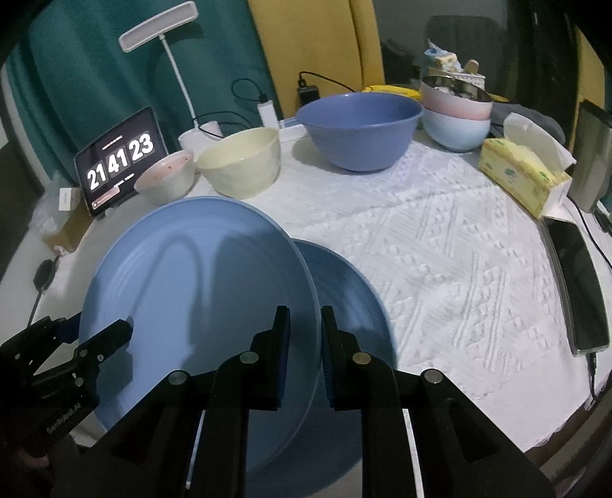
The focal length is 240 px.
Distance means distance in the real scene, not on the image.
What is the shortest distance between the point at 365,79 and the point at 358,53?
6.3cm

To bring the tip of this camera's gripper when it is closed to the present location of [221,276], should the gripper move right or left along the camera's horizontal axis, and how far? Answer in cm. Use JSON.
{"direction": "left", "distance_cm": 5.7}

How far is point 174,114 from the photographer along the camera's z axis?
420 mm

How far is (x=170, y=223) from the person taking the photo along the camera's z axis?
16.9 centimetres

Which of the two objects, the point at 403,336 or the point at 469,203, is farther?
the point at 469,203

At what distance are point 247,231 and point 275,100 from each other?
434 mm

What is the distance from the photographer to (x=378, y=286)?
18.5cm

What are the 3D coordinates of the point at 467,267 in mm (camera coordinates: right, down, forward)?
(145, 15, 171)

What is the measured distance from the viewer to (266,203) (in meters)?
0.29

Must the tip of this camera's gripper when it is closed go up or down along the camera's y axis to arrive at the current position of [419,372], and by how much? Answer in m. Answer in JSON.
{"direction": "down", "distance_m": 0.047}

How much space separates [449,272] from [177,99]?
0.57 metres

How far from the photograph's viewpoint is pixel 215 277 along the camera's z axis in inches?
6.03

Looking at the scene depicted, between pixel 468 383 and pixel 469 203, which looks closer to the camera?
pixel 468 383

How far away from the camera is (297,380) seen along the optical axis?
98mm

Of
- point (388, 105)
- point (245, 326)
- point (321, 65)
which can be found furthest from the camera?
point (321, 65)

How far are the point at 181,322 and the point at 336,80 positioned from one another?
48.7 centimetres

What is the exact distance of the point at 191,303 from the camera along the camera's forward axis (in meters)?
0.15

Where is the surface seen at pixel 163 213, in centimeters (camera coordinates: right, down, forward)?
(-11.3, -3.0, 16.6)

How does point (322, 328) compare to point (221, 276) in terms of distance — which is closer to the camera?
point (322, 328)

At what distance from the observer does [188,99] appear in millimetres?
363

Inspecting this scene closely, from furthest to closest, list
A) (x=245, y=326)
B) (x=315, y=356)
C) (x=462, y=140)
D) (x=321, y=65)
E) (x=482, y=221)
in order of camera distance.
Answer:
(x=321, y=65) > (x=462, y=140) > (x=482, y=221) > (x=245, y=326) > (x=315, y=356)

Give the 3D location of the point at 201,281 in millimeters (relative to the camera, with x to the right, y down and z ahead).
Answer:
(-71, 22, 154)

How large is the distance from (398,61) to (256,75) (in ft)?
1.52

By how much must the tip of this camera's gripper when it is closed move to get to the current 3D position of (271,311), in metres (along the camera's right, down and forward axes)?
(-0.020, -0.001, 0.004)

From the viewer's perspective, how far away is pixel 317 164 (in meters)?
0.33

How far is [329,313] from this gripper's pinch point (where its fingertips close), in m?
0.03

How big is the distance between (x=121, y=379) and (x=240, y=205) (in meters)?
0.16
